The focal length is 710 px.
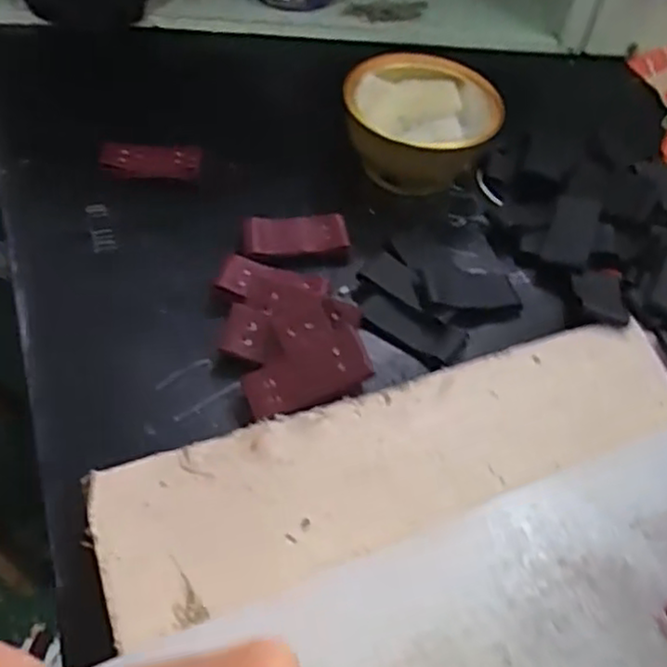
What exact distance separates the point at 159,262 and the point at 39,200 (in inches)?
3.98

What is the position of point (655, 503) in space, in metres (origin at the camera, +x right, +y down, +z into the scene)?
(0.132, 0.070, 0.293)

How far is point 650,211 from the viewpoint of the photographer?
44.7 centimetres

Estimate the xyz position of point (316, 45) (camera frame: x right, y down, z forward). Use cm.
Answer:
(-1.5, -25.4, 62.7)

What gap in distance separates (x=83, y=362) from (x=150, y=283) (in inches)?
2.44

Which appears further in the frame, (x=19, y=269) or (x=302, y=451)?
(x=19, y=269)

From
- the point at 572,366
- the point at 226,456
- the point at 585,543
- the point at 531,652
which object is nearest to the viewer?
the point at 531,652

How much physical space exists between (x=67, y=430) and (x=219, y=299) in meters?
0.107

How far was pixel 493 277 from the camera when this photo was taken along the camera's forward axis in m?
0.437

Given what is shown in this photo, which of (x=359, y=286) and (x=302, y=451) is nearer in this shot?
(x=302, y=451)

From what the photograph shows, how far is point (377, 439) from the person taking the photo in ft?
1.069

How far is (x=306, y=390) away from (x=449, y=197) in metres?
0.206

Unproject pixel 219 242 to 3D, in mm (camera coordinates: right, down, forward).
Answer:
(-68, -54, 425)

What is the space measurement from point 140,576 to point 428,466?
13.0 cm

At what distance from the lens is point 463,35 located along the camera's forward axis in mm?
639

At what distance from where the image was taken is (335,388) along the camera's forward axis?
13.50 inches

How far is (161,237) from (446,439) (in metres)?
0.217

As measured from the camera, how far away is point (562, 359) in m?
0.368

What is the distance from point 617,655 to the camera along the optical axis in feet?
0.828

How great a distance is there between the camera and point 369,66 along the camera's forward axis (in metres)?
0.482

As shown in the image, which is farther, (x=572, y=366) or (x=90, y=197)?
(x=90, y=197)

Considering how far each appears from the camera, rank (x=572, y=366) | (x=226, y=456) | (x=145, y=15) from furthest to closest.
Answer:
(x=145, y=15) → (x=572, y=366) → (x=226, y=456)

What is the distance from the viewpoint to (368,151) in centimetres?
46.1
